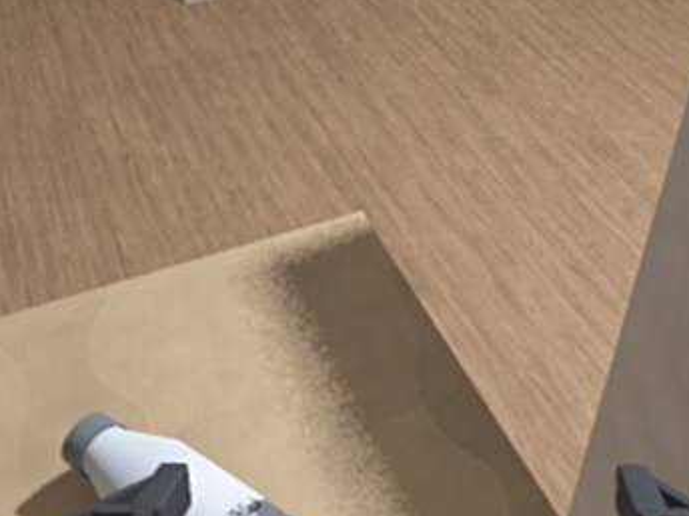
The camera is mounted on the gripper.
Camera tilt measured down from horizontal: 44 deg
